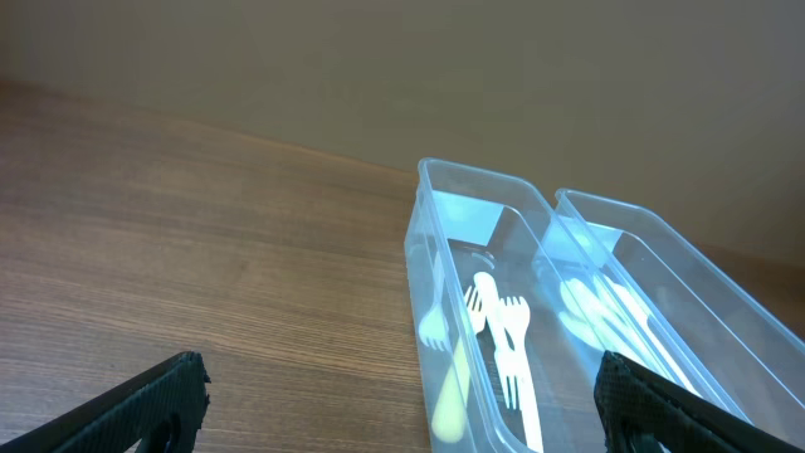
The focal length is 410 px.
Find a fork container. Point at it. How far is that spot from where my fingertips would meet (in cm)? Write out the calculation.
Where the fingertips would meet: at (400, 372), depth ≈ 9.5 cm
Fork container: at (510, 239), depth ≈ 48.4 cm
Forward = object depth - fingertip depth = 48.4 - 9.5 = 38.9 cm
Right of the fingertips ≈ 12.6 cm
Down from the fingertips ≈ -2.0 cm
Total distance = √(forward² + right² + down²) = √(38.9² + 12.6² + (-2.0)²) = 40.9 cm
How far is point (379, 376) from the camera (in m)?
0.304
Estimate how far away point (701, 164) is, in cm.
63.7
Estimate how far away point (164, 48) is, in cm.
53.8
